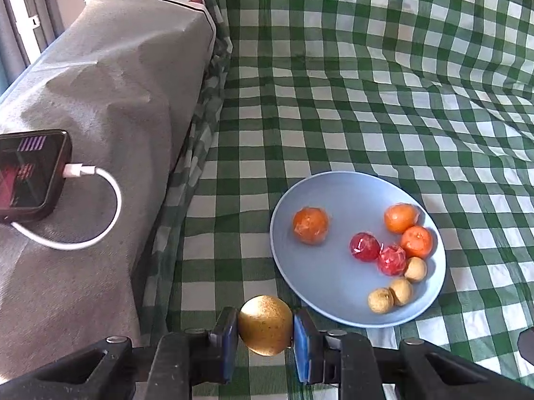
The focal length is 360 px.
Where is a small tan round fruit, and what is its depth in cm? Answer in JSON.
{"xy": [265, 320], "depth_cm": 13.5}
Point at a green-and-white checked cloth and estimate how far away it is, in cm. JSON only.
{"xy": [461, 59], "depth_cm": 59.1}
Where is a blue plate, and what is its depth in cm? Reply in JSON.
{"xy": [323, 274], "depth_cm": 36.2}
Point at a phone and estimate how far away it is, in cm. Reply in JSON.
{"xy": [7, 177], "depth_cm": 20.0}
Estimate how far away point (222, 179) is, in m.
0.436
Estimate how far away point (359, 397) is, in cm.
6.8
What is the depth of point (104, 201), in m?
0.229
